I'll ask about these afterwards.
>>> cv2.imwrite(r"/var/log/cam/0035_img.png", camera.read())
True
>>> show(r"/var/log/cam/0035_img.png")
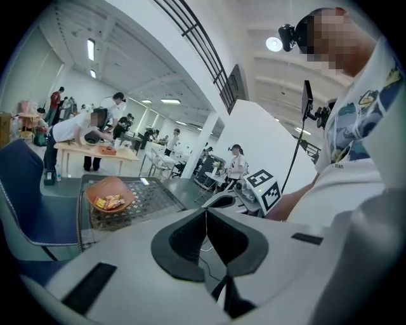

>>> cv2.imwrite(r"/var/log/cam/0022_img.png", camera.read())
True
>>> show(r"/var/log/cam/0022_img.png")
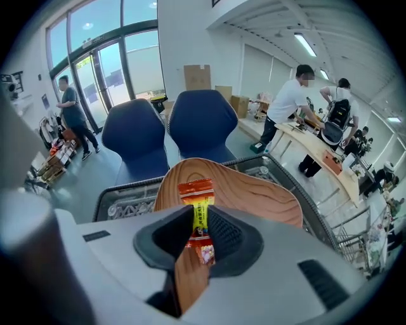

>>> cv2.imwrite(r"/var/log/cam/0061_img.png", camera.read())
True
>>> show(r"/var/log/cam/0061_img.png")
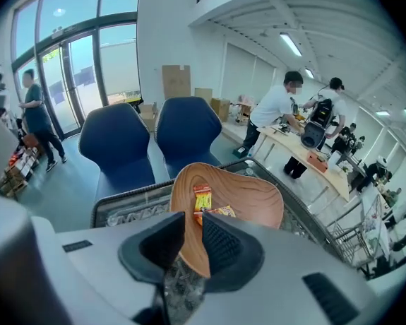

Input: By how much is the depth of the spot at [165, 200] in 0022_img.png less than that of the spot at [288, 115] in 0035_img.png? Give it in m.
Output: 4.06 m
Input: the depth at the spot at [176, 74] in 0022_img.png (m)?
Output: 1.96 m
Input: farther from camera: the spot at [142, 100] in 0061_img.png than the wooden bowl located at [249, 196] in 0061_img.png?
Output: yes
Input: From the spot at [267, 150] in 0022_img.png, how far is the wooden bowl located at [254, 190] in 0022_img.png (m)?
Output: 1.36 m
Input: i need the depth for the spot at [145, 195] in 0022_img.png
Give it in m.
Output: 0.24 m
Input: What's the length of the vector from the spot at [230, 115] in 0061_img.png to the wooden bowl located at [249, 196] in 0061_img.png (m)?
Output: 4.06 m
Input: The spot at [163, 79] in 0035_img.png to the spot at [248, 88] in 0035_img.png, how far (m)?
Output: 4.04 m
